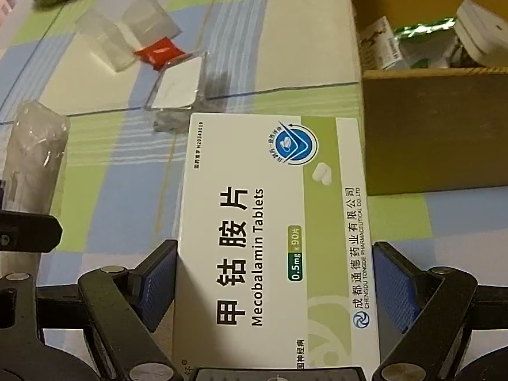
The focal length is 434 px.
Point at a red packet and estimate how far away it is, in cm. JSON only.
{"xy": [160, 51], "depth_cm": 47.7}
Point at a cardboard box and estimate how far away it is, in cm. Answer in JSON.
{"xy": [497, 100], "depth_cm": 24.3}
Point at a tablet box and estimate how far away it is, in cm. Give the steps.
Pixel: (272, 232)
Edges: (177, 239), (371, 243)
Apparent size = √((371 − 177)² + (243 − 239)²) = 194 px
Actual size ≈ 6.1 cm
Depth = focal length × actual size ÷ apparent size = 434 × 6.1 ÷ 194 = 13.6 cm
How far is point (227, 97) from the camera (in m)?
0.432
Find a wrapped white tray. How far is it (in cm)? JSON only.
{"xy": [178, 85], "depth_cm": 41.3}
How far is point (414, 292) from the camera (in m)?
0.093
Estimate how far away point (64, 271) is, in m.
0.339
